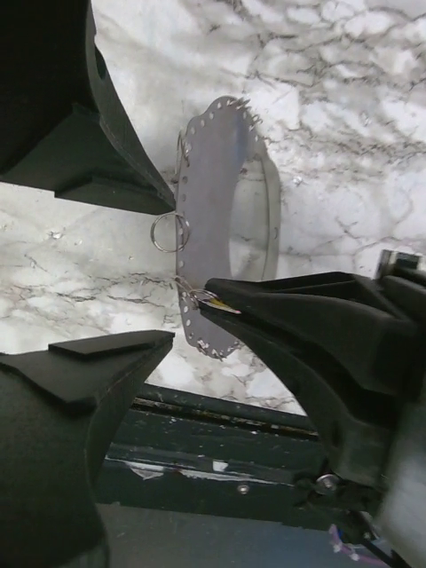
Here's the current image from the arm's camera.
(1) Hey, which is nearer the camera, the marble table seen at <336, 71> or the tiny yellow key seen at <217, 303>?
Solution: The tiny yellow key.
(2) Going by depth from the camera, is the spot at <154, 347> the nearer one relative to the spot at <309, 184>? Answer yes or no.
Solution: Yes.
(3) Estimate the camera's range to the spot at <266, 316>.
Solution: Roughly 15.7 cm.
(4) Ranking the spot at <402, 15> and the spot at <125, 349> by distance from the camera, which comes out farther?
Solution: The spot at <402, 15>.
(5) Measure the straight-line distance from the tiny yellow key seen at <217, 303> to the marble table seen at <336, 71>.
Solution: Roughly 20.2 cm.
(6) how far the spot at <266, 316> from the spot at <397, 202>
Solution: Roughly 21.3 cm.
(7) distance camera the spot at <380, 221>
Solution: Roughly 30.1 cm.
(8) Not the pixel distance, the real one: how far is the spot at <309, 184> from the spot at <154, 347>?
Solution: Roughly 21.7 cm.
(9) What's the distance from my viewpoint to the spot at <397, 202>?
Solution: Roughly 29.7 cm.
